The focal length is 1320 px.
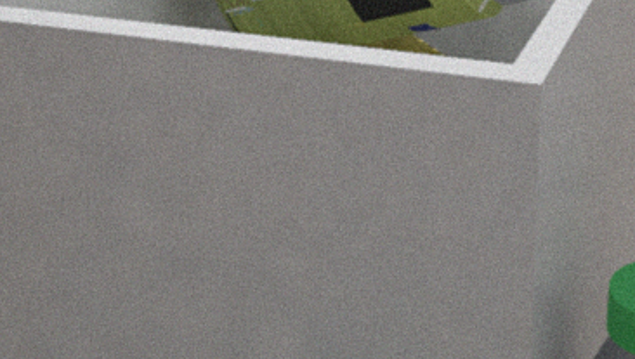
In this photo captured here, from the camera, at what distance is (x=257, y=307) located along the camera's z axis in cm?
36.3

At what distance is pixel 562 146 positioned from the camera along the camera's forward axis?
0.335 meters

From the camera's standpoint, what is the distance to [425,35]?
24.94 inches

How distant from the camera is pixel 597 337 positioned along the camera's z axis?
444 mm

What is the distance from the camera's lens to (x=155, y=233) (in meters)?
0.365

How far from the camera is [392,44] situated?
1.760ft
